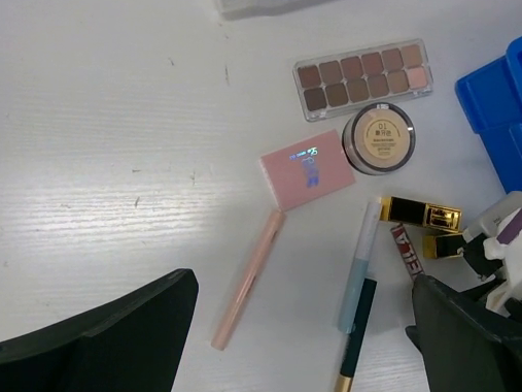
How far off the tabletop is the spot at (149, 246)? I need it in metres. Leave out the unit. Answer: 0.000
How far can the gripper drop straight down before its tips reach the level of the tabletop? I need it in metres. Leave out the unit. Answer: 0.216
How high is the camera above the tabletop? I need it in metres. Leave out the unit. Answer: 0.362
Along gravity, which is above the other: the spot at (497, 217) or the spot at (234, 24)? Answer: spot at (497, 217)
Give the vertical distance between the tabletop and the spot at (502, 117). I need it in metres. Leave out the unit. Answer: 0.042
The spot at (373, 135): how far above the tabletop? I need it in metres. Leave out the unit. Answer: 0.024
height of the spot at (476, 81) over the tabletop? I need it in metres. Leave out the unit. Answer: 0.030
